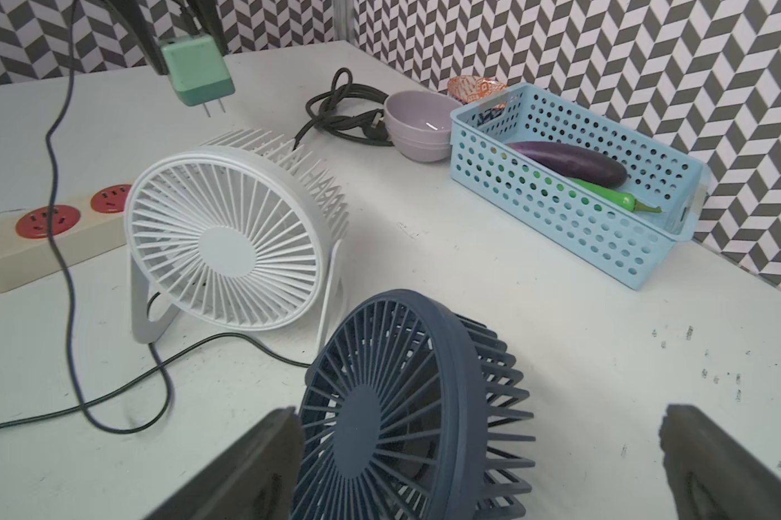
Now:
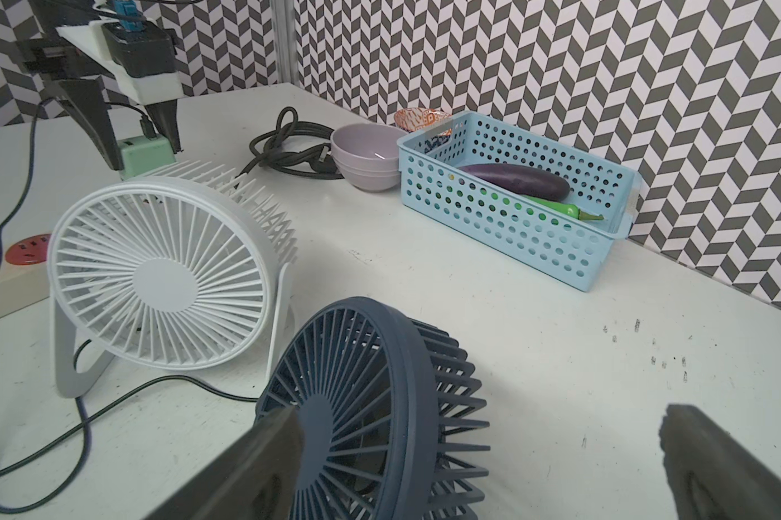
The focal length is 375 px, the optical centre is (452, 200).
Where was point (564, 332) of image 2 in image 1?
[610, 330]
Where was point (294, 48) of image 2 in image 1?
[351, 5]
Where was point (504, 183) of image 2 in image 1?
[556, 165]
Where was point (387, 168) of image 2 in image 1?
[439, 140]
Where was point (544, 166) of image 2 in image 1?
[601, 148]
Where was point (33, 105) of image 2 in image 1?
[115, 53]
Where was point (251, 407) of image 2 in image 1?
[300, 373]
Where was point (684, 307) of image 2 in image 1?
[744, 317]
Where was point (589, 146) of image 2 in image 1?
[654, 132]
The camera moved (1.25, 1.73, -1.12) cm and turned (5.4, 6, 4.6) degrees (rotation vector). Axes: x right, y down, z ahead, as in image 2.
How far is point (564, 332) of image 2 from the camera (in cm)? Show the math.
Same point in image 1: (610, 330)
Lens distortion: small, but non-square pixels can throw off triangulation
Depth by eye ~ 37.9 cm
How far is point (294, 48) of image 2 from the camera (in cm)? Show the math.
Same point in image 1: (351, 5)
Lens distortion: small, but non-square pixels can throw off triangulation
Depth by eye ~ 86.4 cm
